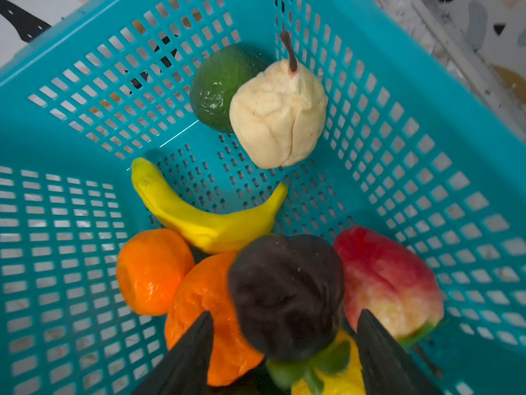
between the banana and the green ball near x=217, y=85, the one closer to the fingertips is the banana.
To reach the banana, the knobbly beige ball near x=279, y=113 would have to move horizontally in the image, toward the left.
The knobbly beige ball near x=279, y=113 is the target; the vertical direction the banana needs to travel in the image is up.
